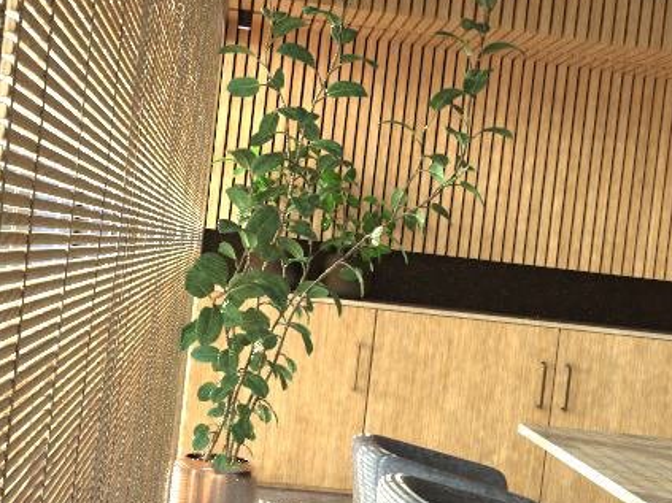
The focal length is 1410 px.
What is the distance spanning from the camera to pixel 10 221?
118 centimetres

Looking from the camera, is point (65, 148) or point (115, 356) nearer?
point (65, 148)

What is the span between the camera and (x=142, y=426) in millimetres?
3846

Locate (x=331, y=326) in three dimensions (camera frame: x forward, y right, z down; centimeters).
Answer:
(920, -3, 49)

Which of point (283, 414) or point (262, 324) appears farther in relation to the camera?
point (283, 414)

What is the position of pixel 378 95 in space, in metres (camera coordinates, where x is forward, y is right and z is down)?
(9.82, 0.30, -1.08)

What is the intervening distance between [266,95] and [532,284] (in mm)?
2329

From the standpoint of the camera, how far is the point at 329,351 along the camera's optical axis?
30.2ft

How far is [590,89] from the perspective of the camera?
9929 mm

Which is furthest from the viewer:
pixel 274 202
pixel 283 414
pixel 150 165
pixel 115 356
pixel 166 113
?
pixel 274 202

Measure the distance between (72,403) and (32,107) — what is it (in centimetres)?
70

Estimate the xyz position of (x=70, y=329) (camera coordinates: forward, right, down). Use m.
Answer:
(1.74, -0.32, 0.10)

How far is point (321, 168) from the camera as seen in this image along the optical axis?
25.3 feet

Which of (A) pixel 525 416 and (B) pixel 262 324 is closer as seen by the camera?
(B) pixel 262 324

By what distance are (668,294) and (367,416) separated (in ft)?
8.35

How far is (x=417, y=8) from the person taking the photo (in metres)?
8.70

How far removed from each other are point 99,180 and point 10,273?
71cm

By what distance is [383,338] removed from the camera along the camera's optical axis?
363 inches

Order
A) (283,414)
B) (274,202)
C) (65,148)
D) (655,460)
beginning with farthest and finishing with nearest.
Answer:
(274,202) → (283,414) → (655,460) → (65,148)

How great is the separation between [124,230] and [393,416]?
272 inches

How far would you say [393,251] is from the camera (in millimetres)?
10039

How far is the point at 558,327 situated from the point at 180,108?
562cm

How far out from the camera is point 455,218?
987 cm
